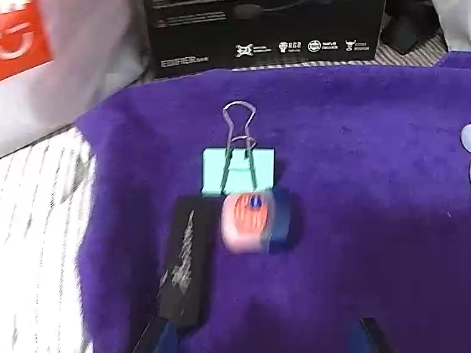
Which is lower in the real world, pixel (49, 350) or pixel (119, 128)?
pixel (49, 350)

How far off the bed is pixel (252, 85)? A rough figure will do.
about 32mm

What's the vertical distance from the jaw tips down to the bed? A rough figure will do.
about 52mm

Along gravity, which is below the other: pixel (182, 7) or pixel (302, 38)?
pixel (302, 38)

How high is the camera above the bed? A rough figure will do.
about 178mm

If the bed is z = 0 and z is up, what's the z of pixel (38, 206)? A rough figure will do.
about 0mm

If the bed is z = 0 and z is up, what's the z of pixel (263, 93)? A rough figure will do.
about 26mm

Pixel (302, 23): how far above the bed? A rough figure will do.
about 43mm

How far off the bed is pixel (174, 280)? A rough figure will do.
about 16mm

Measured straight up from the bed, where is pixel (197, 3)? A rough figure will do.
about 69mm

